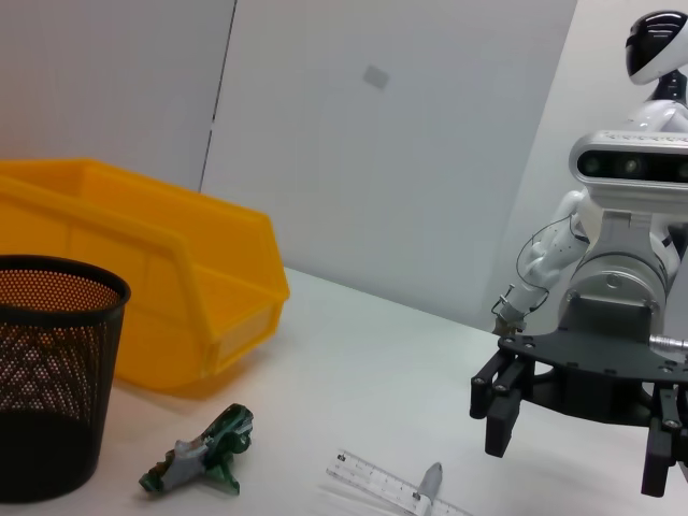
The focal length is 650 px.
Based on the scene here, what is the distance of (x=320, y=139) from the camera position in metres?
0.86

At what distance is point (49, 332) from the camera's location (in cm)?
31.1

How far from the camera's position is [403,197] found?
853 millimetres

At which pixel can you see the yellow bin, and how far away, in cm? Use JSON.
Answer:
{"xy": [162, 290], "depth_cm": 44.8}

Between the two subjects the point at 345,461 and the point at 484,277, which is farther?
the point at 484,277

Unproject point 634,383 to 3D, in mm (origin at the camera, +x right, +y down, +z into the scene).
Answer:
(148, 61, 328)

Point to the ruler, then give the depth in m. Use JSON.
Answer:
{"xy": [383, 484], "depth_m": 0.423}

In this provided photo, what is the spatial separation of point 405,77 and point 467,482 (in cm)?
52.5

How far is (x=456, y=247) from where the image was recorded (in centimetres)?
85.3

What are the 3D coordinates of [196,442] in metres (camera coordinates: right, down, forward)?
(-0.082, 0.107, 0.386)

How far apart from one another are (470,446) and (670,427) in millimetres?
232

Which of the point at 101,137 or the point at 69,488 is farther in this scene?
the point at 101,137

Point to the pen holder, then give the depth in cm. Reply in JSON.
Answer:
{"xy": [48, 388], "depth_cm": 32.2}

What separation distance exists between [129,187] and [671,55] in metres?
1.87

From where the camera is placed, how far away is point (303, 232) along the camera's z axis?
892 mm

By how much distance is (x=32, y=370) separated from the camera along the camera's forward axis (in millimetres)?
315

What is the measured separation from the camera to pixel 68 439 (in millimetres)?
338

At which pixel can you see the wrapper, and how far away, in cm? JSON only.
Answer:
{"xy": [198, 466], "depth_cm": 37.7}

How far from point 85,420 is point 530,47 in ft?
2.16

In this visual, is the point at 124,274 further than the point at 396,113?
No

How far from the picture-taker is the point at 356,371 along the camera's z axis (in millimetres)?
604
